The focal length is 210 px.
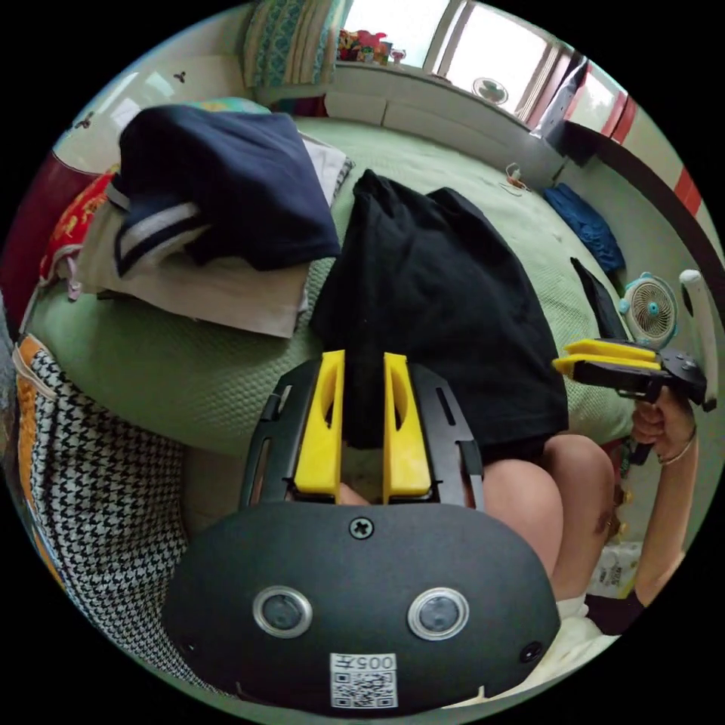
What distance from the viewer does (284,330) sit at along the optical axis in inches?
7.40

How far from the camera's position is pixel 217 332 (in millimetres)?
180

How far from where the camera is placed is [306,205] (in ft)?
0.524

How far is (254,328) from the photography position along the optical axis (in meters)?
0.171

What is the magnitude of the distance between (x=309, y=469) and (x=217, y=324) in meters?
0.192

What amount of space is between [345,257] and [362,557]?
0.824ft

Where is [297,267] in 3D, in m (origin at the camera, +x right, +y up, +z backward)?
(-0.066, 0.099, -0.187)

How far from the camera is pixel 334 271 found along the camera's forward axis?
21.7cm

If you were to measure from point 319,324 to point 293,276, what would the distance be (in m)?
0.054

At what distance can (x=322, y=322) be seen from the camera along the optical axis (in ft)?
0.686

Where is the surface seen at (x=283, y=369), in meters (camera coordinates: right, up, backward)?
(-0.078, -0.001, -0.192)

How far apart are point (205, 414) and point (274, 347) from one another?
0.332ft

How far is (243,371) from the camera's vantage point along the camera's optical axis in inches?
7.17

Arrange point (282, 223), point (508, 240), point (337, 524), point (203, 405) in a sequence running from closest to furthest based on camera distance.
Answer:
1. point (337, 524)
2. point (282, 223)
3. point (203, 405)
4. point (508, 240)

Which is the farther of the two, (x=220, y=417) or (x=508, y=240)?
(x=508, y=240)

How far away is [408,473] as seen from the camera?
6.6 centimetres

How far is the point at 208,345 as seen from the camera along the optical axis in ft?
0.579

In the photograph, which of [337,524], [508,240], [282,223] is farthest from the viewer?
[508,240]

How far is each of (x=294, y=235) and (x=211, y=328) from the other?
0.124 m

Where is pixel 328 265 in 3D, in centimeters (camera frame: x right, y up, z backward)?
(-4.5, 12.5, -23.5)

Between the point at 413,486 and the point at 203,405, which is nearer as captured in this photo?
the point at 413,486

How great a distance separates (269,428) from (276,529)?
0.041m

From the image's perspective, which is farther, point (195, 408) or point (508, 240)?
point (508, 240)
